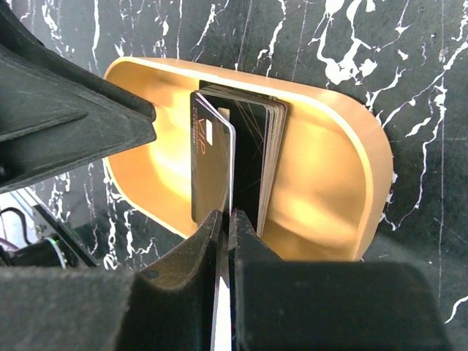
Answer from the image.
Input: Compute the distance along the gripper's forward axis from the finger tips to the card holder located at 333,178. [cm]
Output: 2.4 cm
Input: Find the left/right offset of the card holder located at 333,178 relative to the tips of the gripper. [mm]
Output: 56 mm right
